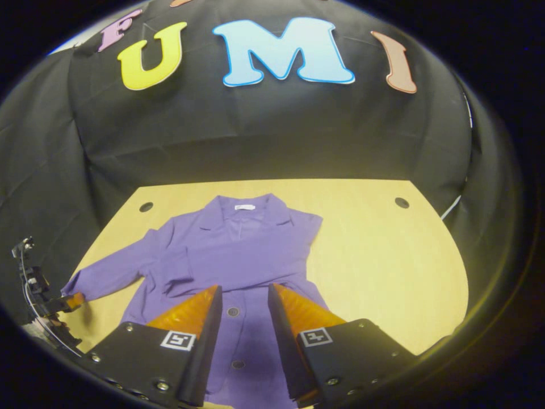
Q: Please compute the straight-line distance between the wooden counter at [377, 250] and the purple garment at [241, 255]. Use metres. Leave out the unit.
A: 0.303
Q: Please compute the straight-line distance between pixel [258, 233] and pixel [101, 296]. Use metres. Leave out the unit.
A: 0.430
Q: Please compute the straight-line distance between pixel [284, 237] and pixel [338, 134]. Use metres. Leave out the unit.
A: 0.385
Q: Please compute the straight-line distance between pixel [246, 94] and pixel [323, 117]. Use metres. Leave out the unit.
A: 0.228
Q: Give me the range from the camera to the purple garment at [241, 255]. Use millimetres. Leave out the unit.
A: 341
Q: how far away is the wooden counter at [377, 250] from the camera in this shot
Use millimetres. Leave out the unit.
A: 356
